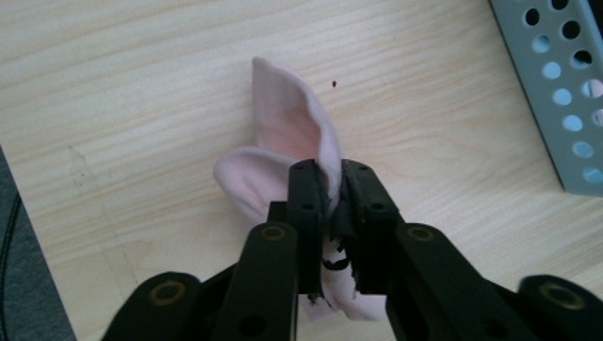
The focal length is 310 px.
How far are the spot at x=437, y=192 and the table at x=142, y=85 from each other? I need it in centimeters. Roughly is fine. 17
What's the camera depth reading for the table at x=142, y=85? I need it in centimeters. Roughly is fine. 16
Tell me the distance between the spot at x=404, y=68 and the spot at x=312, y=80. I need it in centimeters. Roughly is fine. 5
